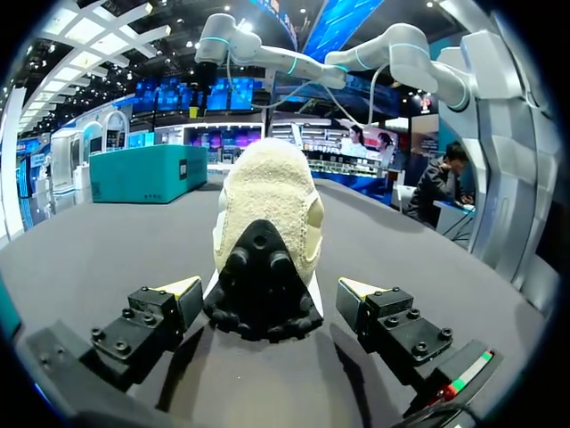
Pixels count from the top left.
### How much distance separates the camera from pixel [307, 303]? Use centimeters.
10.3 centimeters

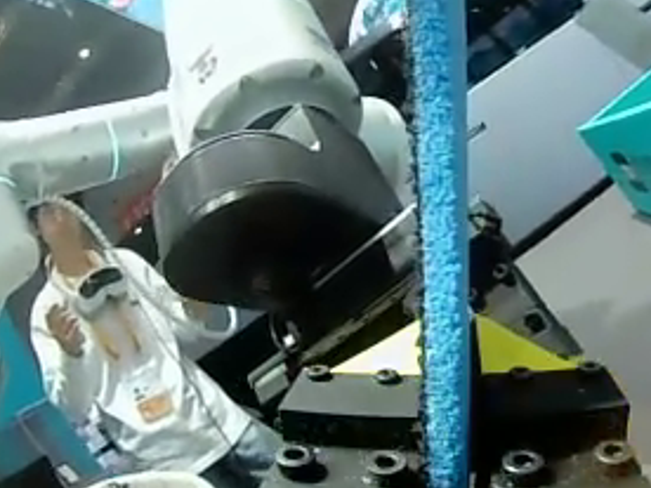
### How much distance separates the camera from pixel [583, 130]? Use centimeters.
54.0 centimeters

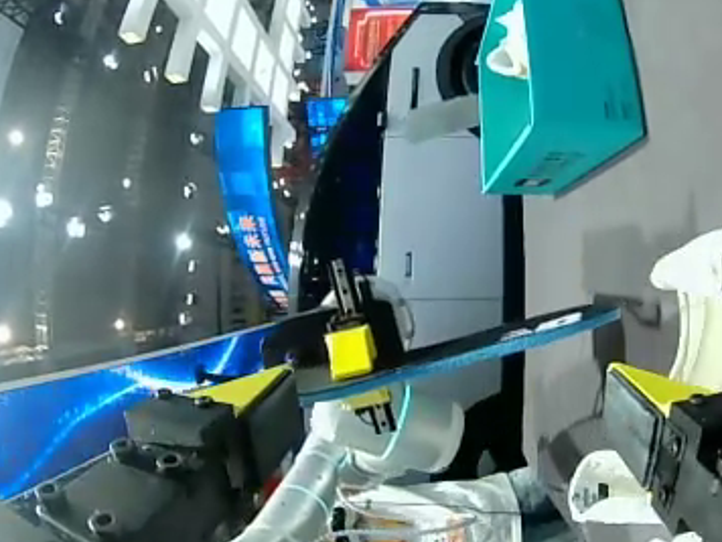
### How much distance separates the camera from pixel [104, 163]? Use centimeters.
523.4 centimeters

